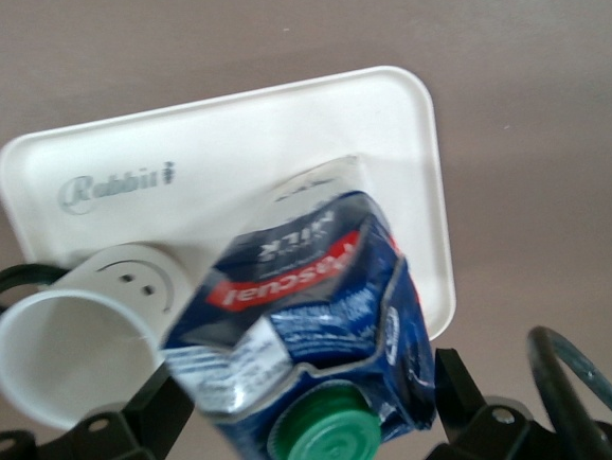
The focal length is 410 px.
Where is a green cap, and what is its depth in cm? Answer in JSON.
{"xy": [326, 426], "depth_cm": 10.6}
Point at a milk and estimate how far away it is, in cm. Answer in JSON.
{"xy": [312, 322], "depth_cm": 11.1}
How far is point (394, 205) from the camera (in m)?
0.309
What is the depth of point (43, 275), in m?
0.295
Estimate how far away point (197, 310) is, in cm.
12.6
